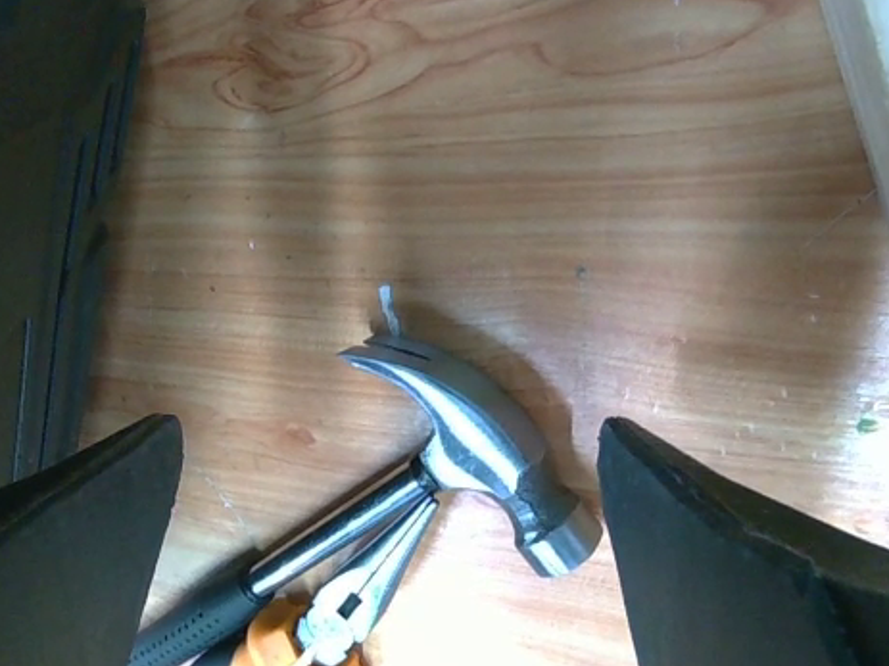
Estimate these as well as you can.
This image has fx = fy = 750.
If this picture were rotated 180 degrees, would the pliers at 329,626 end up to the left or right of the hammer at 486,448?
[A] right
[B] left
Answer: [A]
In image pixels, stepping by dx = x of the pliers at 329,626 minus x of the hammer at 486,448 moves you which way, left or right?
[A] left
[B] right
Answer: [A]
